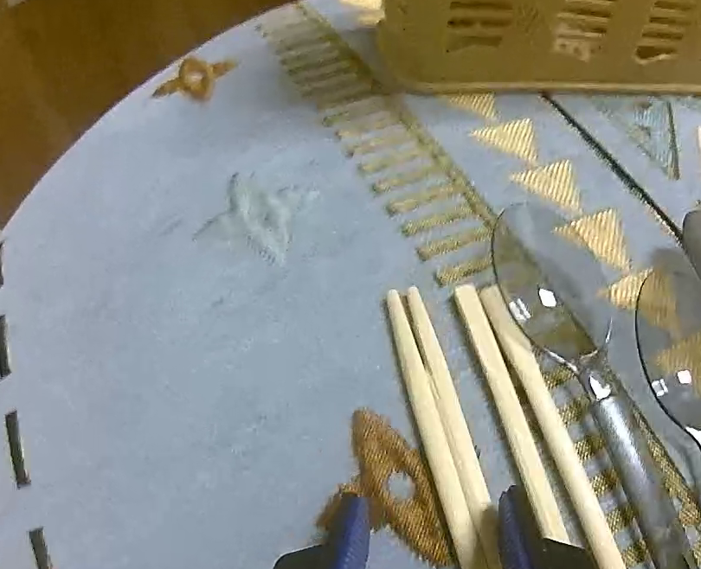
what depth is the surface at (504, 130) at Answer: 197 mm
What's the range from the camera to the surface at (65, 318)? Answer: 164 mm
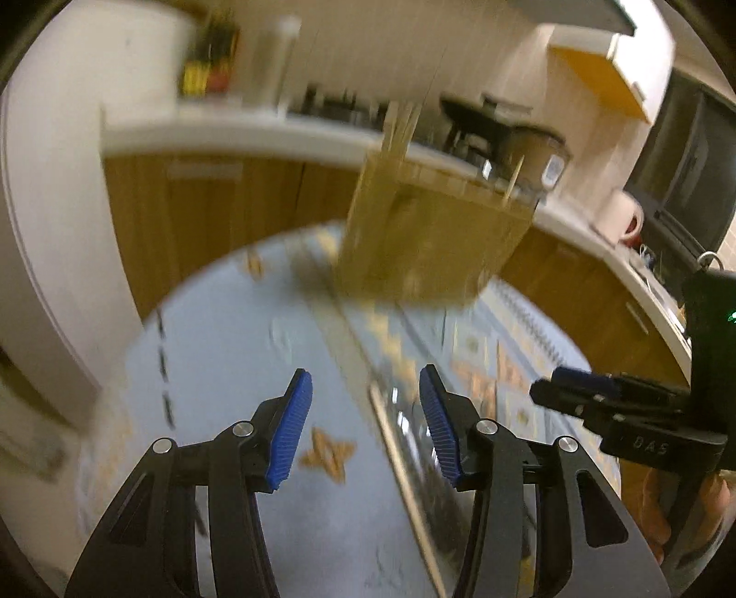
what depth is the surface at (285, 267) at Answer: 297 mm
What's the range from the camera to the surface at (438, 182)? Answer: 202 mm
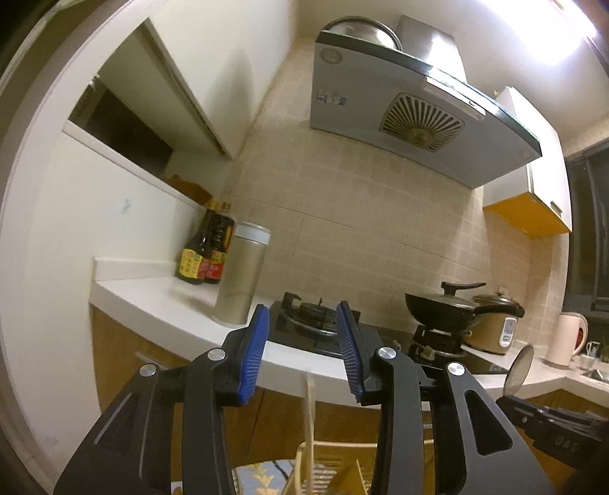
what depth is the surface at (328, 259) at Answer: 930 mm
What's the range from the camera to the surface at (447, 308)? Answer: 563 mm
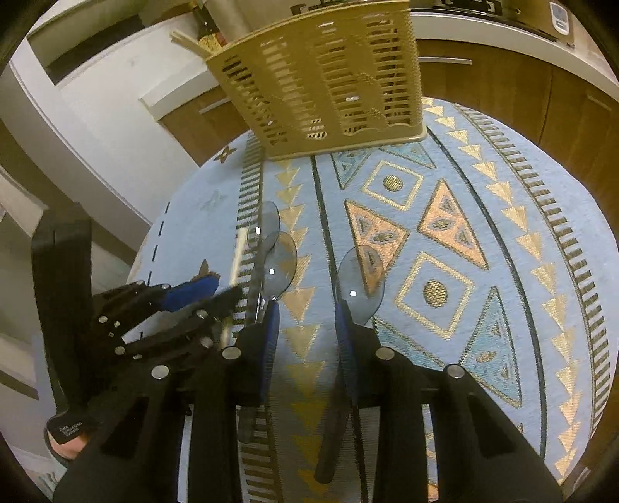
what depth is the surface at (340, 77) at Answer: 159 mm
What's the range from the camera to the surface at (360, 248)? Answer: 175 mm
